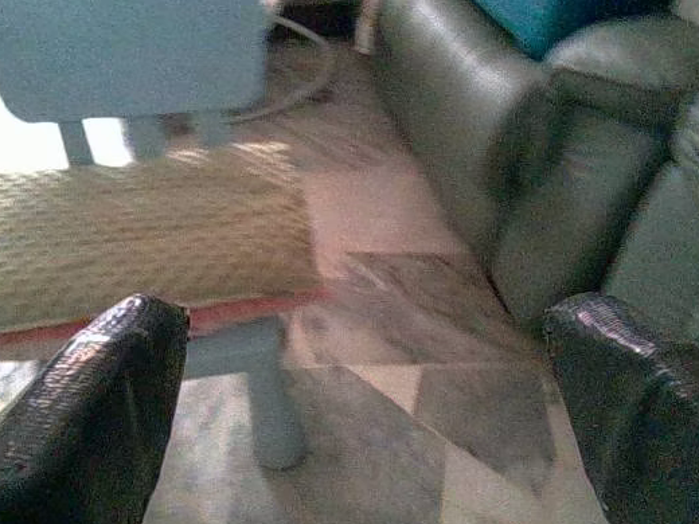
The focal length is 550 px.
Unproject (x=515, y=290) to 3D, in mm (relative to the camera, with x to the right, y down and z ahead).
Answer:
(305, 55, 1025)

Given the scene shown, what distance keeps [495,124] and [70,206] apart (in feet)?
2.12

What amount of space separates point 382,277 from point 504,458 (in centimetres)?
44.7

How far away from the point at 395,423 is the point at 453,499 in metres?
0.15

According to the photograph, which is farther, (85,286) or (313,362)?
(313,362)

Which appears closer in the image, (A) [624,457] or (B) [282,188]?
(A) [624,457]

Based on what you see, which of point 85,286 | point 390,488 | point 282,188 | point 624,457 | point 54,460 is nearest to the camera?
point 54,460

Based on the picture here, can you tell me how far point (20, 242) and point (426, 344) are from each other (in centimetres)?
71.1

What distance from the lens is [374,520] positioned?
0.81 meters

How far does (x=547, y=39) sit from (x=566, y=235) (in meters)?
0.31

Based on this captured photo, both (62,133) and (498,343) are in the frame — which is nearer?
(62,133)

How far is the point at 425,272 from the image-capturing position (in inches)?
47.24

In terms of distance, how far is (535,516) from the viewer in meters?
0.83

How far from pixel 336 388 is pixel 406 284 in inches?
11.89

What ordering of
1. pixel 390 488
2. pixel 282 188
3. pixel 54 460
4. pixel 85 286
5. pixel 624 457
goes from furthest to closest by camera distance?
pixel 390 488
pixel 282 188
pixel 85 286
pixel 624 457
pixel 54 460

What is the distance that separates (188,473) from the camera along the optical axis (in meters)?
0.85

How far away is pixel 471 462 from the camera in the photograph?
887 millimetres

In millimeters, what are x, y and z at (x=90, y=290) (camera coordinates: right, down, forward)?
(-274, 31, 569)

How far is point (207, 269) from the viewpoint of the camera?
0.60 m

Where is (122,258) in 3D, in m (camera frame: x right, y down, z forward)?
(-0.248, -0.003, 0.592)

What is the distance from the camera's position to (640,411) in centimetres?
7.6

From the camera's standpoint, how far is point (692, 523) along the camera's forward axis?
0.07 m

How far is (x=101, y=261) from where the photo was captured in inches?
23.10
